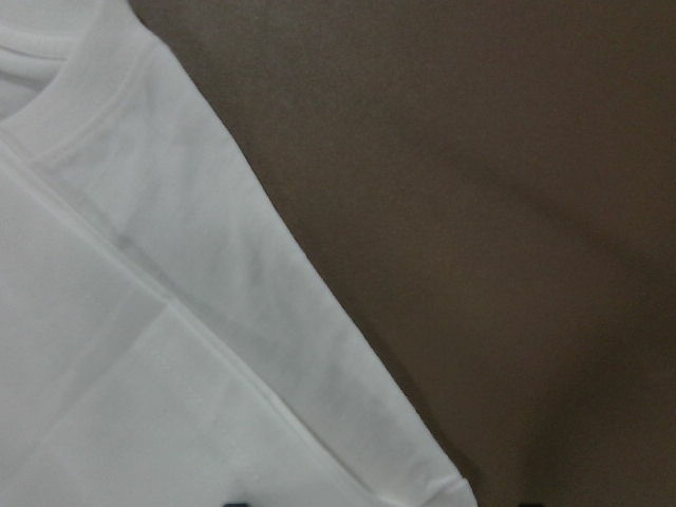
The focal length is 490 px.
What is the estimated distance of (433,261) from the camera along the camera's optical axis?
0.155m

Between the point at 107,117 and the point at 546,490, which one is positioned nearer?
the point at 546,490

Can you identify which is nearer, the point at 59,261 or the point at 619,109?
the point at 619,109

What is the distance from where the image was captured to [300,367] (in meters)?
0.158

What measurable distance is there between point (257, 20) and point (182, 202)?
69 millimetres

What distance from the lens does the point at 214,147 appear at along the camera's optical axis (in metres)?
0.171

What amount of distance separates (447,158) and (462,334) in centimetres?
5.6

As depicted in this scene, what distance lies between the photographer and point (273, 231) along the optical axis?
0.163 m

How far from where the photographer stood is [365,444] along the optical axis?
0.153m

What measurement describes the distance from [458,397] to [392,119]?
9.1 centimetres

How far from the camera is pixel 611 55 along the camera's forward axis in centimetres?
15.2

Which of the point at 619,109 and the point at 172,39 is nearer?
the point at 619,109

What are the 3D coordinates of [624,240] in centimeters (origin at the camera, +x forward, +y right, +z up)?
(14.7, 8.6, 0.3)

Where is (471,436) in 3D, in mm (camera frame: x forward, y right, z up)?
(150, 41, -57)

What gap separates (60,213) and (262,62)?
9.2 cm

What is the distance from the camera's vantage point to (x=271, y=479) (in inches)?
6.17

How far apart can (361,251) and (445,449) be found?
67 millimetres

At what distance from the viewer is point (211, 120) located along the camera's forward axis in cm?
17.2

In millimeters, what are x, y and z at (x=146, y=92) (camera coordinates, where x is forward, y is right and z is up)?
(177, -70, 58)

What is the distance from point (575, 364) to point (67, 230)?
0.178 metres

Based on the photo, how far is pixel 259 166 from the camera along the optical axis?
0.548 ft
